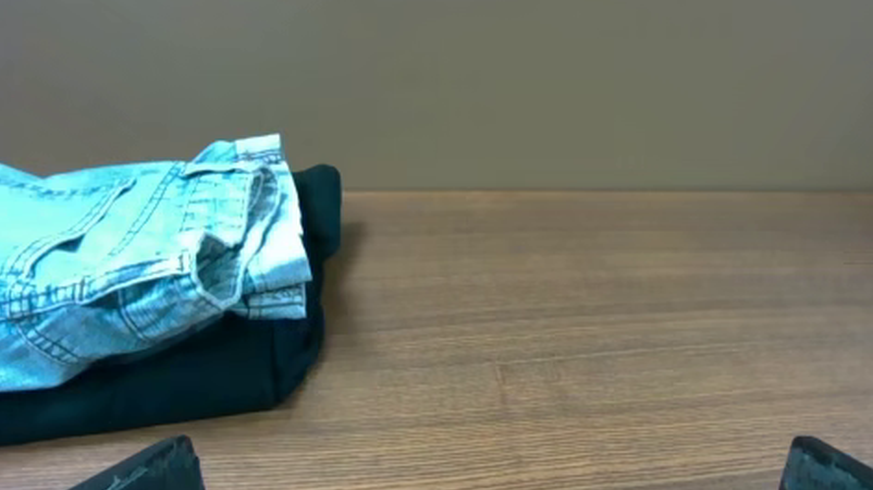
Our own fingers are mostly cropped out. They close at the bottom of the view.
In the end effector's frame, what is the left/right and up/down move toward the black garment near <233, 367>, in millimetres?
Move the gripper 140 millimetres left and 123 millimetres down.

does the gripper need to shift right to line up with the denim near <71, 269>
No

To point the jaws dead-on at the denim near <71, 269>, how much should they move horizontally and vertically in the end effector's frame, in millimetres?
In the gripper frame, pointing the fingers straight at the denim near <71, 269> calls for a shift of 224 millimetres left and 72 millimetres down.

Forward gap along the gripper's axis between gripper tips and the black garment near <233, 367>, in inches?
Around 7.5 inches to go.

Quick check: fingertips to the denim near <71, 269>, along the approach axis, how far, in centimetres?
Around 20.7 centimetres to go.

